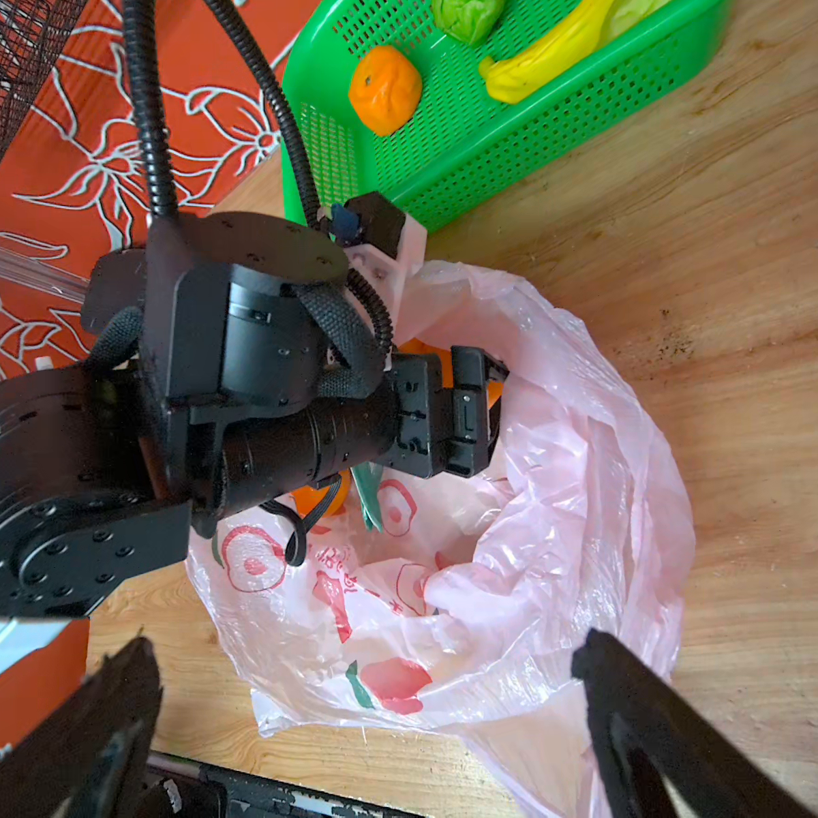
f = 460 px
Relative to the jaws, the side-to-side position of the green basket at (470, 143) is 7.1 centimeters to the right.
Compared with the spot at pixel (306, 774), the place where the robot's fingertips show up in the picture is higher.
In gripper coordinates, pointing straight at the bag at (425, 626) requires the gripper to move down.
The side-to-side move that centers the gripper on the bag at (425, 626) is 3.8 centimeters to the right.
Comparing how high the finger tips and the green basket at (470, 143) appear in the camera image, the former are lower.
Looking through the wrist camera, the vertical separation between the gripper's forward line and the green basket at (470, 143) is 9.1 centimeters up.
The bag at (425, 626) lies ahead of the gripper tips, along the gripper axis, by 14.3 centimeters.
